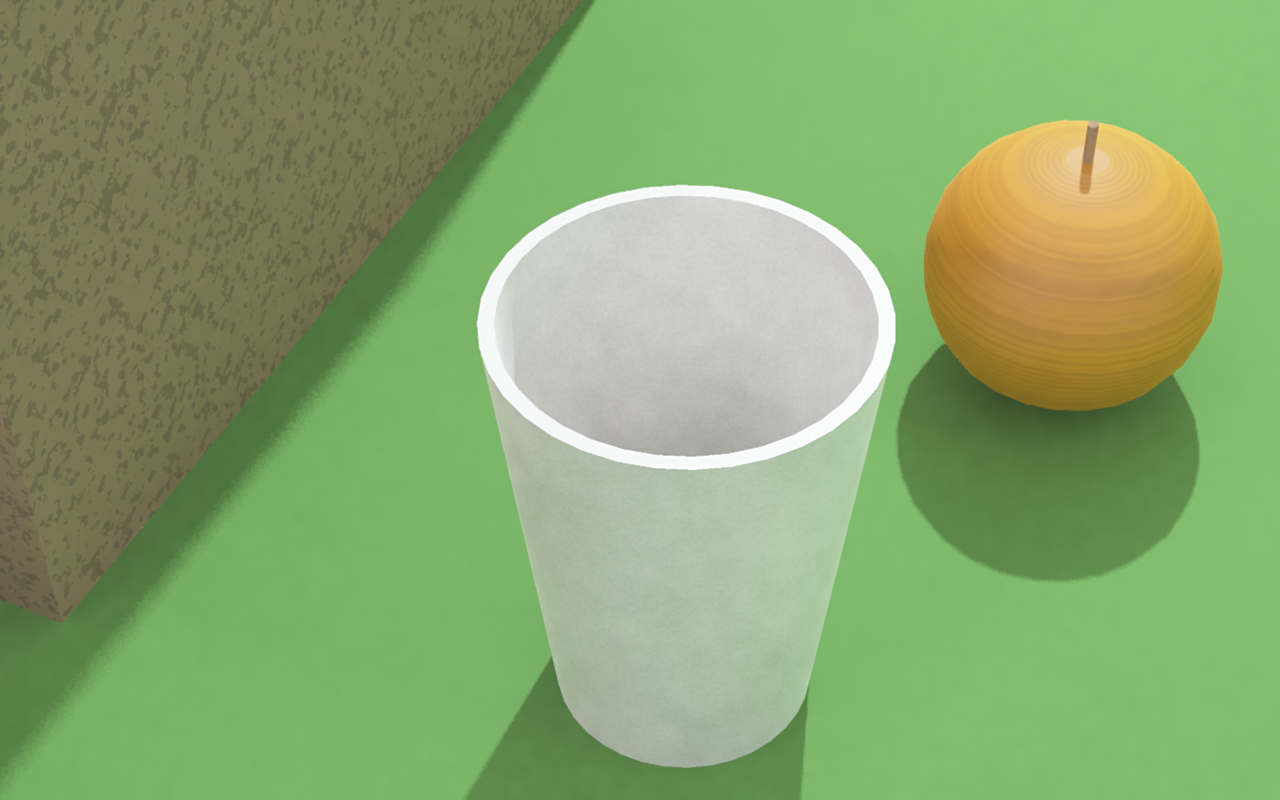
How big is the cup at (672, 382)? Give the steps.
Actual span ≈ 11.6 cm
Endpoints: (585, 729), (721, 188)
Span in pixels = √((721 - 585)² + (729 - 188)²) = 558 px
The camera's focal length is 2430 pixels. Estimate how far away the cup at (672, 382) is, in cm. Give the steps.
Depth = focal length × actual span / span in pixels = 2430 × 11.6 / 558 = 50.5 cm
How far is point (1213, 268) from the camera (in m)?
0.54
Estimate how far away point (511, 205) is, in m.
0.63
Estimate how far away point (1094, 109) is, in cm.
65.5
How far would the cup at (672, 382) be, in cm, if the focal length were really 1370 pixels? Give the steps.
Depth = focal length × actual span / span in pixels = 1370 × 11.6 / 558 = 28.5 cm
